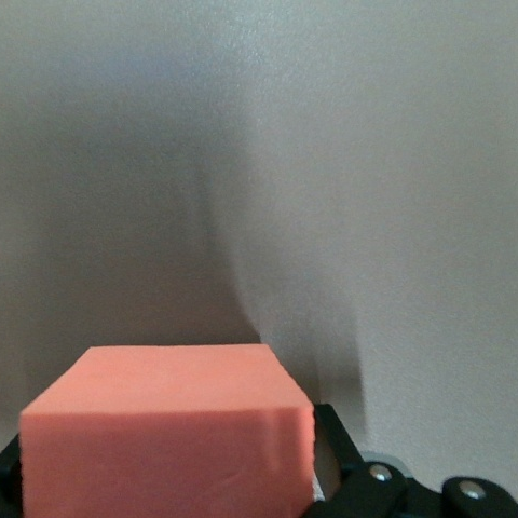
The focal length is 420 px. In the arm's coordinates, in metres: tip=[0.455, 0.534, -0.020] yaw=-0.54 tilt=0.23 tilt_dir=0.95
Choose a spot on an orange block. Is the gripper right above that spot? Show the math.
Orange block: at (185, 431)
Going straight down, the gripper lands at: (187, 412)
Gap right in the picture ≈ 0.002 m
Gap up in the picture ≈ 0.015 m (measured parallel to the ground, though from here the point appears below the landing spot)
Picture right, in the arm's axes = (cos(yaw), sin(yaw)) = (cos(-0.54), sin(-0.54)) = (0.858, -0.514)
Picture up, in the arm's axes = (-sin(yaw), cos(yaw)) = (0.514, 0.858)
Move = gap right × picture right + gap up × picture up = 0.002 × (0.858, -0.514) + 0.015 × (0.514, 0.858) = (0.009, 0.012) m
Goal = tip + move = (0.455, 0.534) + (0.009, 0.012) = (0.464, 0.546) m
Length of the move = √(0.009² + 0.012²) = 0.015 m
Lined up (within 0.02 m)? 0.015 < 0.02, so yes
